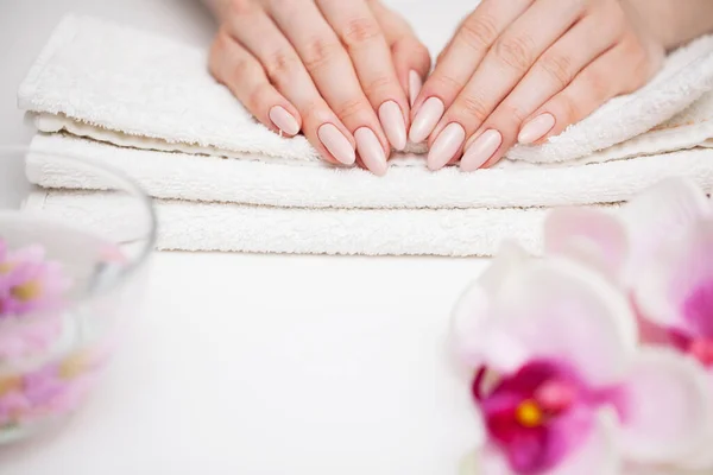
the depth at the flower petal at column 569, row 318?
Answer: 29.8 cm
